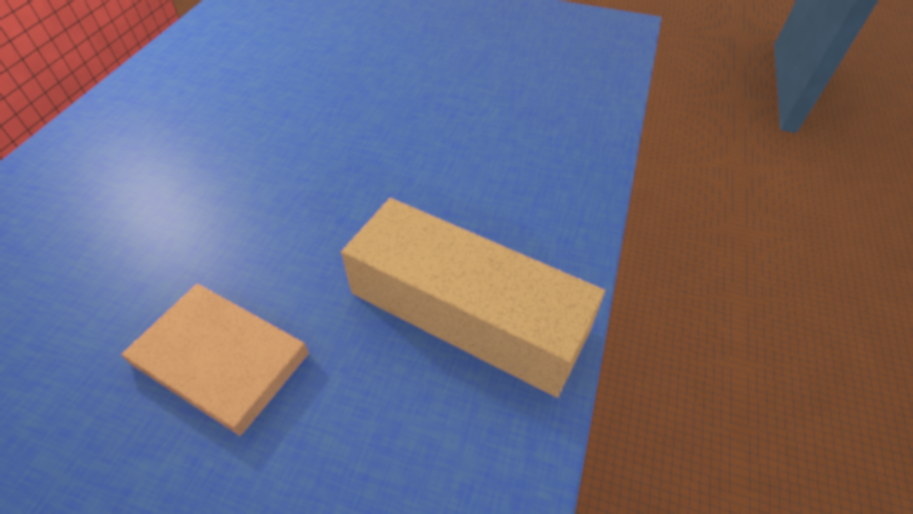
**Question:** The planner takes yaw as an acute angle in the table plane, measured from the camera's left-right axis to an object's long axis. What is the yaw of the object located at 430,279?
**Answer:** ~30 degrees

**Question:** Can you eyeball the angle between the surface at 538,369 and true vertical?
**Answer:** ~0 degrees

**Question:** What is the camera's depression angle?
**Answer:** ~52 degrees

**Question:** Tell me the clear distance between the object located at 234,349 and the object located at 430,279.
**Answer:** ~2 inches

